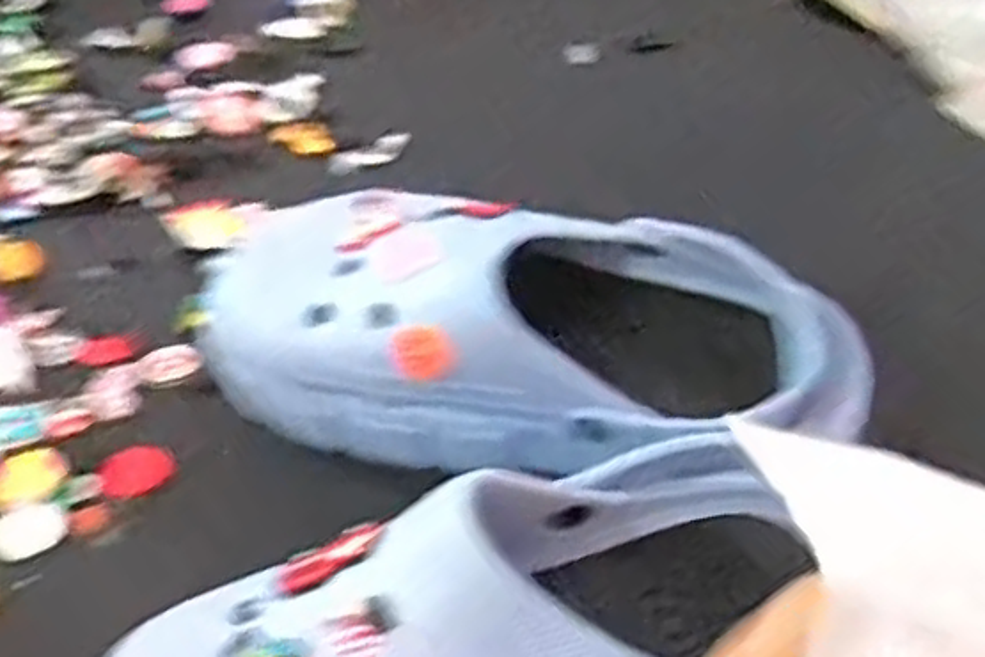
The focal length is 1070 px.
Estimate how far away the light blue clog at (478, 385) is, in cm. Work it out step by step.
Opposite edges: (205, 312), (875, 372)
Physical size: about 26.8 cm
Size in pixels = sqrt((875 - 205)^2 + (372 - 312)^2) = 673 px
Depth = focal length * physical size / size in pixels = 1070 * 26.8 / 673 = 42.6 cm
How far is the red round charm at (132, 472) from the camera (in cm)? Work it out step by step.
Opposite edges: (100, 481), (176, 460)
Physical size: about 3.4 cm
Size in pixels = sqrt((176 - 100)^2 + (481 - 460)^2) = 79 px
Depth = focal length * physical size / size in pixels = 1070 * 3.4 / 79 = 46.1 cm
